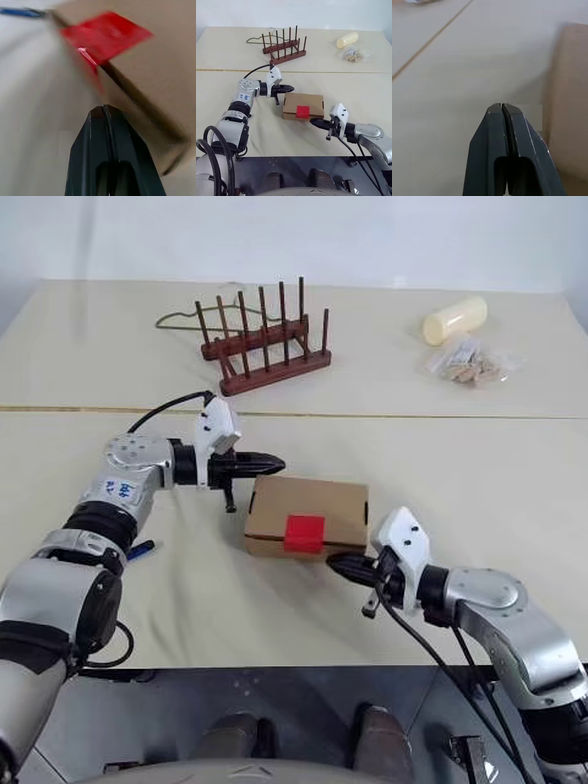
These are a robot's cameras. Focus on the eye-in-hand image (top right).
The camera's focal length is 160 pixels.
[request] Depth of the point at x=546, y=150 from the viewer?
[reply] Approx. 6.2 centimetres.
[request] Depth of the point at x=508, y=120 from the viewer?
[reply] Approx. 7.2 centimetres.
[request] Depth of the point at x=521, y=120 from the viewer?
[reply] Approx. 7.1 centimetres.
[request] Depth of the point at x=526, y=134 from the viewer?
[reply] Approx. 6.5 centimetres.
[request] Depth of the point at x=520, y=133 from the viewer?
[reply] Approx. 6.5 centimetres.
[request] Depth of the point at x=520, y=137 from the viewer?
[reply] Approx. 6.3 centimetres.
